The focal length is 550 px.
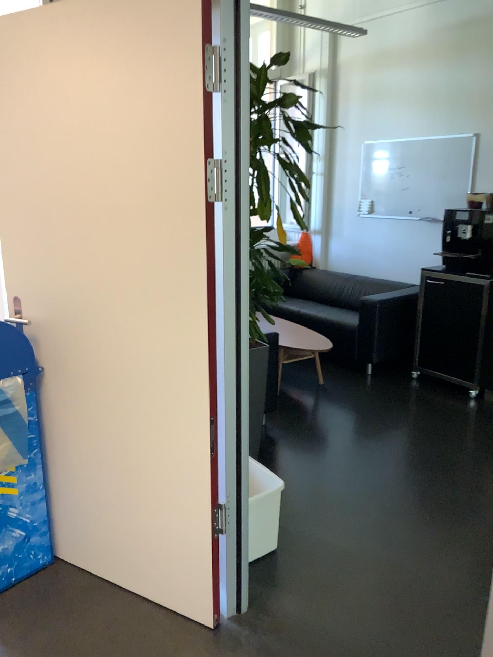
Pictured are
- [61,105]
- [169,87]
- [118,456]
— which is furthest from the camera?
[118,456]

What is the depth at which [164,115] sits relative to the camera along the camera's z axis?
5.27 ft

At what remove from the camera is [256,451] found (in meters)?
2.94

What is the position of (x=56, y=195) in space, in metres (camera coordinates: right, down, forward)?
(-0.66, -0.44, 1.90)

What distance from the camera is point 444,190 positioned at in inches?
181

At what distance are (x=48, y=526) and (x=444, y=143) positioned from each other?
13.2 feet

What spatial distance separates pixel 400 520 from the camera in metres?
2.58

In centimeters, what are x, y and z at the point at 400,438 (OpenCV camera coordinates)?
(97, 73, 342)

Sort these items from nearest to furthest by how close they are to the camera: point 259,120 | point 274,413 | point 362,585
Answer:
point 362,585 → point 259,120 → point 274,413

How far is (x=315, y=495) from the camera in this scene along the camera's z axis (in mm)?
2793

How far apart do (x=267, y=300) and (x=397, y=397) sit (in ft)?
5.50

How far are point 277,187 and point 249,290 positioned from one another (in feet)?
1.68

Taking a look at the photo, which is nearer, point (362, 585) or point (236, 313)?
point (236, 313)

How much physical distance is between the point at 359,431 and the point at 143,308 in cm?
215

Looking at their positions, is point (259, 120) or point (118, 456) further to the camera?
point (259, 120)

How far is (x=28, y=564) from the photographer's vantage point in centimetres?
219

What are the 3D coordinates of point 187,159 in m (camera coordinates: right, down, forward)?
(-0.17, -0.47, 1.60)

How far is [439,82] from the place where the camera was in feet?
14.6

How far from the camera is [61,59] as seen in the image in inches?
69.3

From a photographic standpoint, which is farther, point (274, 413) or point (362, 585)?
point (274, 413)

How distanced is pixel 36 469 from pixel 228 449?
2.64ft

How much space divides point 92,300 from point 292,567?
4.48 feet

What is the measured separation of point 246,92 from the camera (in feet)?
7.38
